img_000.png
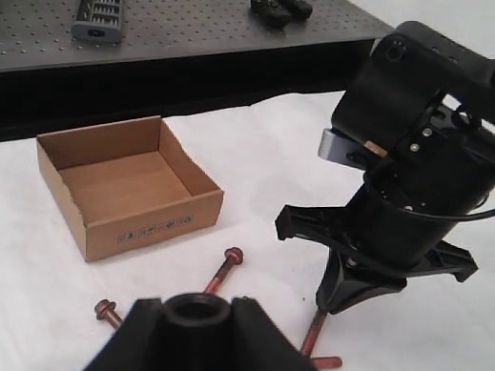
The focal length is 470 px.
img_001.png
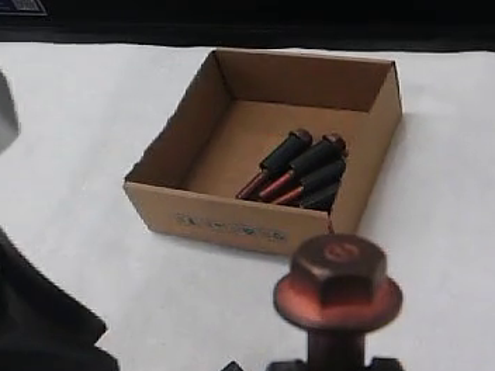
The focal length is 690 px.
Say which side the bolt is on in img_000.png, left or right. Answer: Left
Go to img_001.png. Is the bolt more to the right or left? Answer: Right
